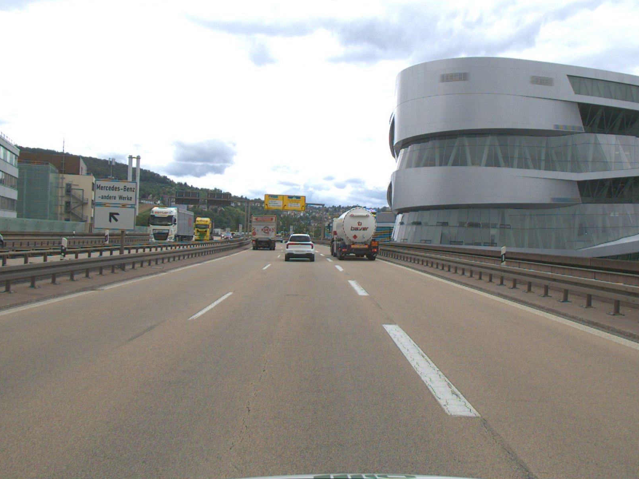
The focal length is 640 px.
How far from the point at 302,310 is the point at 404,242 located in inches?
1376

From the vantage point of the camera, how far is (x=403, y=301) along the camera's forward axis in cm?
1588

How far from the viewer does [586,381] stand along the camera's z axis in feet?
23.3

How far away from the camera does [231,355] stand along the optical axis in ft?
27.4

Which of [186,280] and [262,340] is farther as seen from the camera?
[186,280]

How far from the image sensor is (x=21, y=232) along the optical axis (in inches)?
1998

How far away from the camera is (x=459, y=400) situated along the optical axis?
244 inches

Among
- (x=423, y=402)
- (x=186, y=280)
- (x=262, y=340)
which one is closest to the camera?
(x=423, y=402)

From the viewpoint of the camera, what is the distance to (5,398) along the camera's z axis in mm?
6070

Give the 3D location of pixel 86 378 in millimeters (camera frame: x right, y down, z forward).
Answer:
(-2510, 1426, 6993)

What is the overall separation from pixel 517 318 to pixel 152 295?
29.6 ft

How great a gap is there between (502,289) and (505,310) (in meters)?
4.83

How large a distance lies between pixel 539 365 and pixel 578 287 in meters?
6.92

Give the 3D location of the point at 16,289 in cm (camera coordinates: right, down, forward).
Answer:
(-738, 116, 1584)

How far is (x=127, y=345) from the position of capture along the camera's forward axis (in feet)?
29.5

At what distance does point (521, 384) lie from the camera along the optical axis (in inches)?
273

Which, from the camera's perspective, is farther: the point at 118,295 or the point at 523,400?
the point at 118,295

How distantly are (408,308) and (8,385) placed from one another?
30.1ft

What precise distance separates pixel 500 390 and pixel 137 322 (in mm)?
7035

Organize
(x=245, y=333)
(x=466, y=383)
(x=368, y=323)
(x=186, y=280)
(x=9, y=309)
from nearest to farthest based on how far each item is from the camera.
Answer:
(x=466, y=383) → (x=245, y=333) → (x=368, y=323) → (x=9, y=309) → (x=186, y=280)

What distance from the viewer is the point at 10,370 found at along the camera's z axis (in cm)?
738

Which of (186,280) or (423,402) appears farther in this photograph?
(186,280)

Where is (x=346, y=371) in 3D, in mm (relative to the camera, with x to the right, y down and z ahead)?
(314, 1451, 7466)
